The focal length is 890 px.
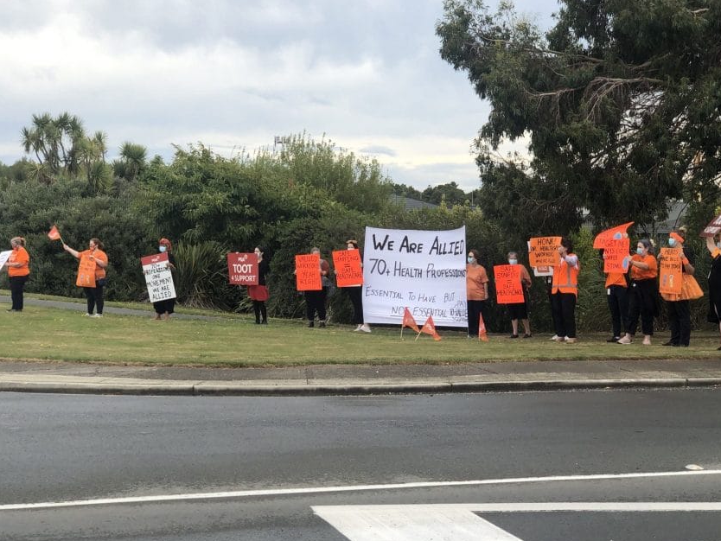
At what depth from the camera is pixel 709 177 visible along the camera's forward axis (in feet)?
54.8

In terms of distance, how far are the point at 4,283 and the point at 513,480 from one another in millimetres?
28367

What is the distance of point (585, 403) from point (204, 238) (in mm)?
19776

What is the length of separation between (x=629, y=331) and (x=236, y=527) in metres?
11.7

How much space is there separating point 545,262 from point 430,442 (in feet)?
31.2

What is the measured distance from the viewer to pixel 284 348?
47.6 ft

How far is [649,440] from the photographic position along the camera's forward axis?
7771 mm

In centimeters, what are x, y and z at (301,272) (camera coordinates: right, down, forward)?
(-127, 5, 1905)

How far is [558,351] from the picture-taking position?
14.0 m

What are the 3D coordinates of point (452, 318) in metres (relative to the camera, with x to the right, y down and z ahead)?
(1.84, 0.96, 17.67)

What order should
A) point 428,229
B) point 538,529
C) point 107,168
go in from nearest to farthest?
point 538,529
point 428,229
point 107,168

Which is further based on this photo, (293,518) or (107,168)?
(107,168)

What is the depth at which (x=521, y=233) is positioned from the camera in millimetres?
19299

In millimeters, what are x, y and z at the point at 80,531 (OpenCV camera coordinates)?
(-1627, 1522, 5218)

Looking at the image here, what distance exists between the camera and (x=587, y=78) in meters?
17.7

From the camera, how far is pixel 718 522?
5325mm

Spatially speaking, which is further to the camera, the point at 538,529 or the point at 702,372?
the point at 702,372

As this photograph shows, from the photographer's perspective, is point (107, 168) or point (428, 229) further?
point (107, 168)

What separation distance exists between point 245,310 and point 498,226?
30.6ft

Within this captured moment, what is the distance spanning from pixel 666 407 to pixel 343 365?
4.52 m

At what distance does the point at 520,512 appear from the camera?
219 inches

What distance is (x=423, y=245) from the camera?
18.1 m

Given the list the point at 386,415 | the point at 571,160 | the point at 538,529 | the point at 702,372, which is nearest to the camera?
the point at 538,529
